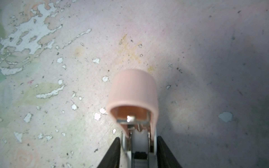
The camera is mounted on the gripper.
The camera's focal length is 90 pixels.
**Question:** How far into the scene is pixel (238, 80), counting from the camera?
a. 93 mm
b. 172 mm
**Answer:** a.

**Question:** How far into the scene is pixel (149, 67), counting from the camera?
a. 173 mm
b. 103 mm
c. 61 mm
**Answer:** b.

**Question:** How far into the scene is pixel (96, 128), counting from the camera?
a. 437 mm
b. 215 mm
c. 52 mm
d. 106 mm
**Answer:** d.

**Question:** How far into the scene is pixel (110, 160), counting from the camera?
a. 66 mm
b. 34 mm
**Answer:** a.

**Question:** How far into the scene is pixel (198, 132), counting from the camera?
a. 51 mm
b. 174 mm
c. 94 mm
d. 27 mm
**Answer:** c.

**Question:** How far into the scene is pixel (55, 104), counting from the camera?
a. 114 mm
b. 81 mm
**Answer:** a.

